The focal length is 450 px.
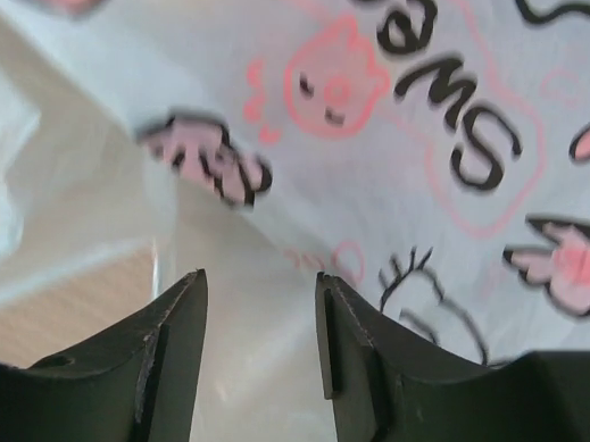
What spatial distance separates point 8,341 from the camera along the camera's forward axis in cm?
27.5

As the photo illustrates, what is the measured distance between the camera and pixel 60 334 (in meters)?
0.276

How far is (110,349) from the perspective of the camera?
0.254ft

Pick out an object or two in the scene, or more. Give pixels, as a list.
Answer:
- printed film (417, 132)

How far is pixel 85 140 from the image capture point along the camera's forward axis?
26.2 centimetres

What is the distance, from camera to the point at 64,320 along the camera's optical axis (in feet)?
0.904

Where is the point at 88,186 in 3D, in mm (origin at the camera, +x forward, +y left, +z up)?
(264, 126, 21)

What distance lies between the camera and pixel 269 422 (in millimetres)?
275

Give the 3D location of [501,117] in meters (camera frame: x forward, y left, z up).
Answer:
(0.196, -0.089, 0.044)

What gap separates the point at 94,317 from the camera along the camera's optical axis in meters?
0.276

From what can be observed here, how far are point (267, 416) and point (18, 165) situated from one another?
21.7 centimetres

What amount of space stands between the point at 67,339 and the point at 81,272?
0.046 meters

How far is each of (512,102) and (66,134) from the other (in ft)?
0.791

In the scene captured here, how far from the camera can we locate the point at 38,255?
0.871ft

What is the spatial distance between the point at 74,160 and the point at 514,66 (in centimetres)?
24.0
